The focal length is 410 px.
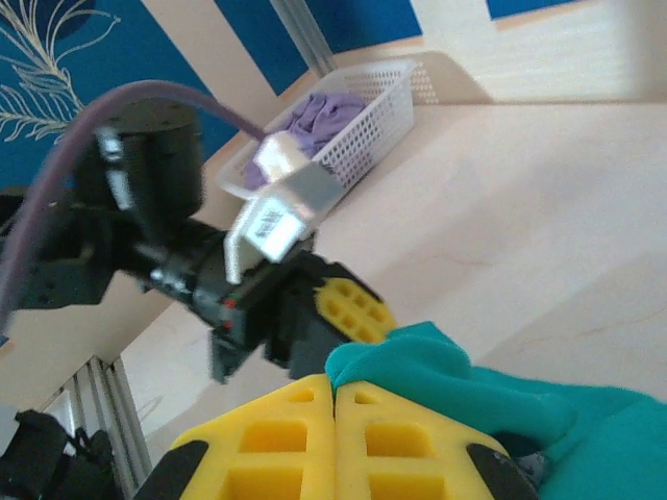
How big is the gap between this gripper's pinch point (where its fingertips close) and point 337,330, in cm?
12.6

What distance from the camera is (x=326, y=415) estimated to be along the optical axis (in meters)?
0.07

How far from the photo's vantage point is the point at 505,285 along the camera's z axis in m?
0.41

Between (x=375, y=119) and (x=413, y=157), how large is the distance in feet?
0.28

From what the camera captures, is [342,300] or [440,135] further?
[440,135]

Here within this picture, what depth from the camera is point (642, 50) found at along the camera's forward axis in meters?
0.46

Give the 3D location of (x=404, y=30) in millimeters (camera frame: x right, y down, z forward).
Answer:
(120, -360, 667)

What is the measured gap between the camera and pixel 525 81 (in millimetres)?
582

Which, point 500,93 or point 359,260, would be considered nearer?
point 359,260

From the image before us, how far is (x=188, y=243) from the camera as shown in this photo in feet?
0.84

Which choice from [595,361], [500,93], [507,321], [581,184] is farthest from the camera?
[500,93]

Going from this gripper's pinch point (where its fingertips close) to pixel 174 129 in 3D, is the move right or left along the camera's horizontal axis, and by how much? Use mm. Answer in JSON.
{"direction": "left", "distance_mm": 85}

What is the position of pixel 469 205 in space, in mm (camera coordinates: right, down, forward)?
(174, -56, 515)

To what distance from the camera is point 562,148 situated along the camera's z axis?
49.8cm

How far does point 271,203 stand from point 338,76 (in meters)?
0.71

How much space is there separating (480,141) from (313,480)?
614 mm

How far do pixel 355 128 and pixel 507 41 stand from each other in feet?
0.78

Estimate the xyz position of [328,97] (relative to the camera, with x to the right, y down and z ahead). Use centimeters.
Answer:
(-0.5, -27.4, 73.2)

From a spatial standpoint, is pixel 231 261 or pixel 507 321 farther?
pixel 507 321

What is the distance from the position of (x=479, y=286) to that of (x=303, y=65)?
2.092 feet

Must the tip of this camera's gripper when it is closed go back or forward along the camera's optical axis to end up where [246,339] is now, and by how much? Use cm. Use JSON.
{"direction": "forward", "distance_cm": 12.4}

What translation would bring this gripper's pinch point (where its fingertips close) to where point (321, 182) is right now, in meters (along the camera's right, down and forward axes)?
(-0.006, -0.067, 0.108)

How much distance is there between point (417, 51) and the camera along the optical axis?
68.2 centimetres

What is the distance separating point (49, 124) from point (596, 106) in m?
0.78

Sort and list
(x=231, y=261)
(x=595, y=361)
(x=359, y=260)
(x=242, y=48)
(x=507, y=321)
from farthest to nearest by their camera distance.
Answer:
(x=242, y=48), (x=359, y=260), (x=507, y=321), (x=595, y=361), (x=231, y=261)

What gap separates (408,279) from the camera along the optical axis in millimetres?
483

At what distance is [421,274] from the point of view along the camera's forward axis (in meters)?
0.48
